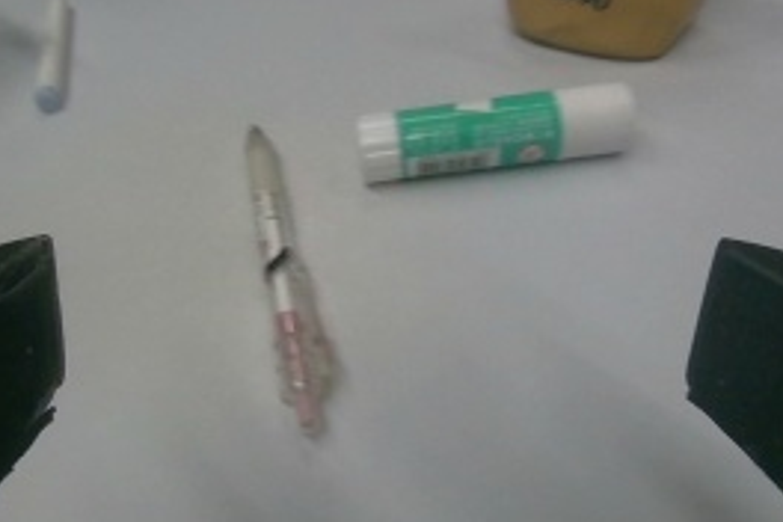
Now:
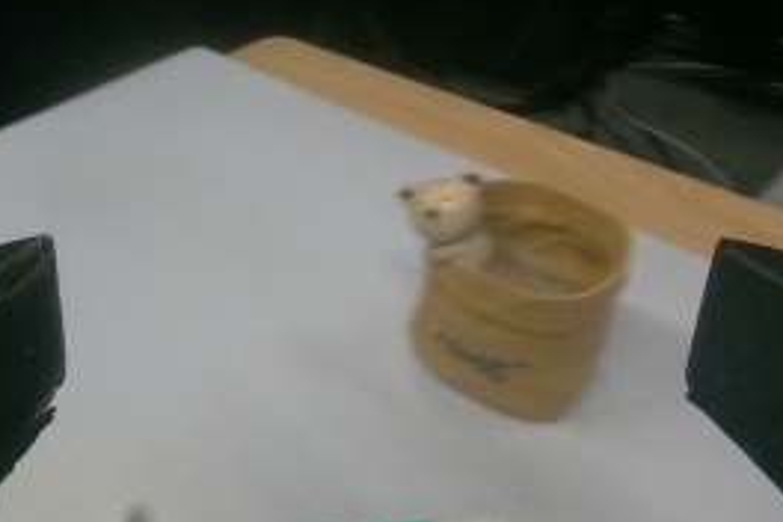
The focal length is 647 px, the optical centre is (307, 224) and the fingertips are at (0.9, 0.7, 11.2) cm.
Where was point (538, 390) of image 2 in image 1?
[644, 11]
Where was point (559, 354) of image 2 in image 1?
out of view
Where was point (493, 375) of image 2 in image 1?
[596, 3]
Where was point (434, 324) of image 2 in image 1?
out of view
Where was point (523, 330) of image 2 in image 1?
out of view
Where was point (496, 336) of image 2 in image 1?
out of view
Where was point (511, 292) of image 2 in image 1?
out of view
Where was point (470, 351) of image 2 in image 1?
out of view
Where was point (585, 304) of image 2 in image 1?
out of view
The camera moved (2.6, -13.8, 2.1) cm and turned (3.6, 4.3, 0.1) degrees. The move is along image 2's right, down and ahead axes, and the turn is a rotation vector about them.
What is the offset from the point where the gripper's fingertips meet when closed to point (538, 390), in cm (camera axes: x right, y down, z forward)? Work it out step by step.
Same point in image 1: (644, 11)
Lens distortion: small
With the camera's turn undone = (644, 11) rotated by (-3.6, -4.3, -0.1) degrees = (579, 61)
Disparity in y = 61 - 390 = -329 px
Pixels from centre = 61 - 224 = -163 px
Depth = (focal length × move down - pixels from centre × move ahead) / disparity = (647 × (-13.8) - (-163) × 2.1) / (-329) = (-8928.6 - (-342.3)) / (-329) = -8586.3 / (-329) = 26.1 cm
Right of the camera = (x - centre x) × depth / focal length = (538 - 307) × 26.1 / 647 = 9.3 cm
Down from the camera = (y - centre y) × depth / focal length = (390 - 224) × 26.1 / 647 = 6.7 cm
From the fingertips = (right, down, depth) - fingertips = (9.3, 6.7, 26.1) - (0.9, 0.7, 11.2) = (8.4, 6.0, 14.9) cm
If I closed now, would that point be between the fingertips? no
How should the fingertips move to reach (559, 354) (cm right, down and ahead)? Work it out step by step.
Same point in image 1: out of view, so can't triangulate
Depth ≈ 24.5 cm
Right of the camera = (x - centre x) × depth / focal length = (559 - 307) × 24.5 / 647 = 9.5 cm
Down from the camera = (y - centre y) × depth / focal length = (354 - 224) × 24.5 / 647 = 4.9 cm
From the fingertips = (right, down, depth) - fingertips = (9.5, 4.9, 24.5) - (0.9, 0.7, 11.2) = (8.6, 4.2, 13.3) cm
If I closed now, would that point be between the fingertips? no
